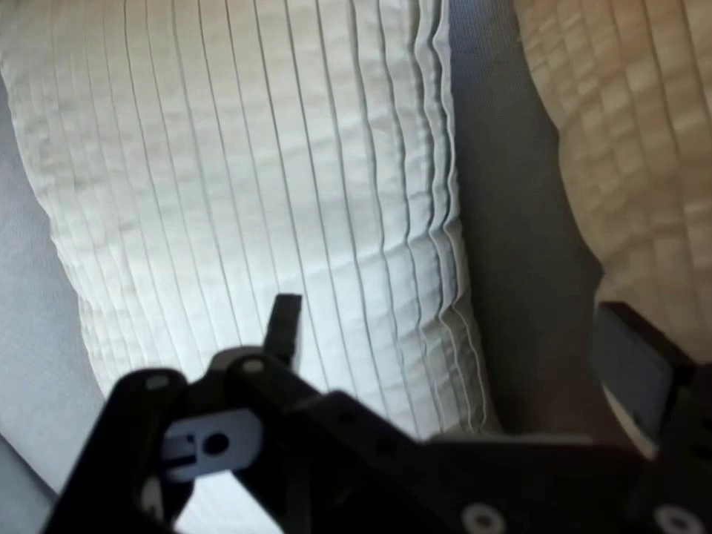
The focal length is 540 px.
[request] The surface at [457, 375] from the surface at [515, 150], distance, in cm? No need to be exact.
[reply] Around 13 cm
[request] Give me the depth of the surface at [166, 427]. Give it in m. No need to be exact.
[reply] Around 0.10 m
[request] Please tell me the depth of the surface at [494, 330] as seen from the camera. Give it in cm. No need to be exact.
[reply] Around 36 cm
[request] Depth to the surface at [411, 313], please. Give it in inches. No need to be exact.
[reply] Around 11 in
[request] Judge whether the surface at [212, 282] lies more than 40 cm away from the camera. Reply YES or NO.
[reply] NO
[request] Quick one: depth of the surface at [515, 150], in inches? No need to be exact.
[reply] Around 12 in
